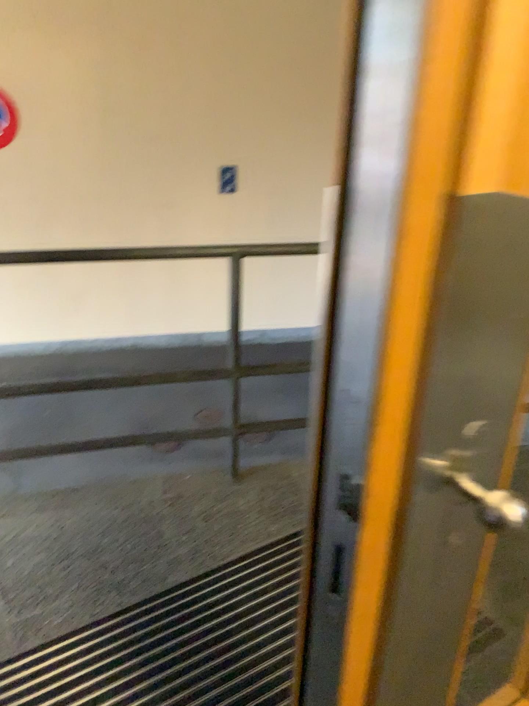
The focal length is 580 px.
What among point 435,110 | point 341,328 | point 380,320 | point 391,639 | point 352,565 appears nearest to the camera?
point 435,110

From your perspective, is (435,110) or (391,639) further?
(391,639)

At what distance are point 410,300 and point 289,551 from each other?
5.12 ft

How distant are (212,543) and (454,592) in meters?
1.31

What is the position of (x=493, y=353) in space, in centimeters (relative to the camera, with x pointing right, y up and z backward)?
(24, -1, -60)

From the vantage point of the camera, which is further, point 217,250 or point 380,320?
point 217,250

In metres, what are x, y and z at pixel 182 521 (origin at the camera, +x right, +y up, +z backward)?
(-0.29, -0.62, -2.06)

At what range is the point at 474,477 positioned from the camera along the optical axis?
678 millimetres

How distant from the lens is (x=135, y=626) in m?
1.66

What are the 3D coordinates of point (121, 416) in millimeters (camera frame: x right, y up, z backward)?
(-1051, -525, -4309)

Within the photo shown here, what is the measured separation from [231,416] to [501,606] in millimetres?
1083

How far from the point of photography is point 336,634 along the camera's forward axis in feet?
2.24

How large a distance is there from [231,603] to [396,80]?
1.63m

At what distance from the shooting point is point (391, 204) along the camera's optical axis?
46 centimetres

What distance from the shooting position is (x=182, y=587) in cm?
179

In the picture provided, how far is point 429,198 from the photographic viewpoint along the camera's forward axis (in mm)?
472

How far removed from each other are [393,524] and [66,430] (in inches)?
155

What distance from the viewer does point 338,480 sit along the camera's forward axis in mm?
592

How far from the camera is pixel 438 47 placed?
1.41ft

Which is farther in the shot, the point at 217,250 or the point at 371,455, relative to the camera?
the point at 217,250

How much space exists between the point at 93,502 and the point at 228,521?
0.50 metres

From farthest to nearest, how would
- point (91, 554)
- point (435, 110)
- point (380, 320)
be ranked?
point (91, 554) → point (380, 320) → point (435, 110)

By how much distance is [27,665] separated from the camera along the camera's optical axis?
60.6 inches
